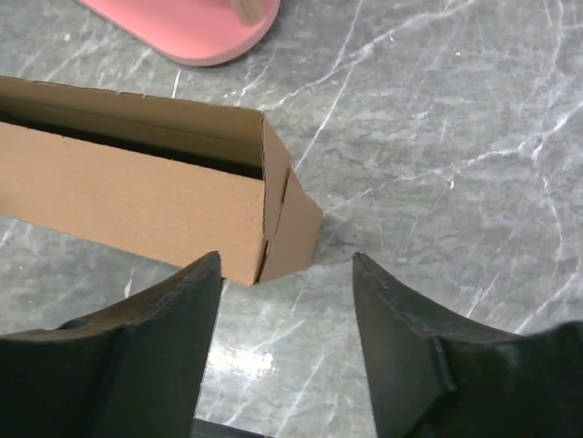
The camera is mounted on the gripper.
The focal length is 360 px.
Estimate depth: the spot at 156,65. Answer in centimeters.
46.0

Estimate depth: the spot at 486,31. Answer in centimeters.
40.2

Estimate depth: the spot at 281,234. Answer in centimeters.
22.6

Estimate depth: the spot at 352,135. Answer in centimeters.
40.2

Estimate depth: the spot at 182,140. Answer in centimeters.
23.0

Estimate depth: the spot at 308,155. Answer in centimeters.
40.6

